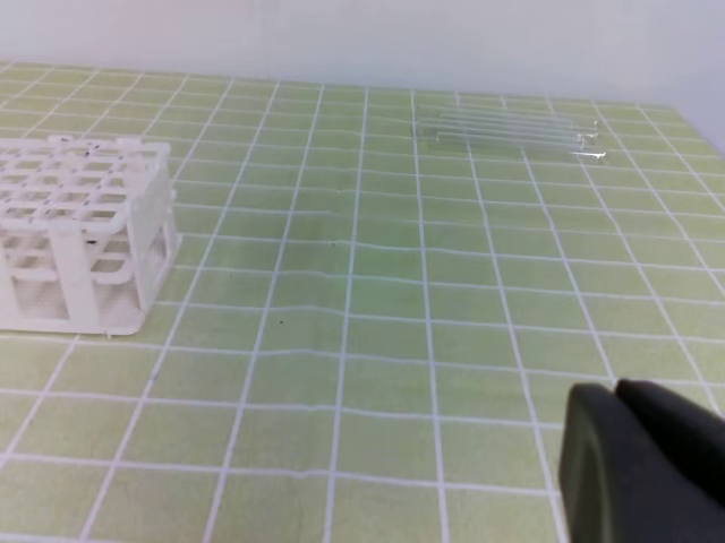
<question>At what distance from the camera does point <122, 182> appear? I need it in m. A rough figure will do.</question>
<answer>0.38 m.</answer>
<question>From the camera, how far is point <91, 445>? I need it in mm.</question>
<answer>304 mm.</answer>
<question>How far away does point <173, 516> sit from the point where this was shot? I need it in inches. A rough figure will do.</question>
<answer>11 in.</answer>
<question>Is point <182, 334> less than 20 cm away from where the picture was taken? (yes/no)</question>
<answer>No.</answer>
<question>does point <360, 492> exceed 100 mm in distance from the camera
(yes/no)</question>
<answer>Yes.</answer>
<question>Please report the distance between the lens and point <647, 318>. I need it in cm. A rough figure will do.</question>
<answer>41 cm.</answer>
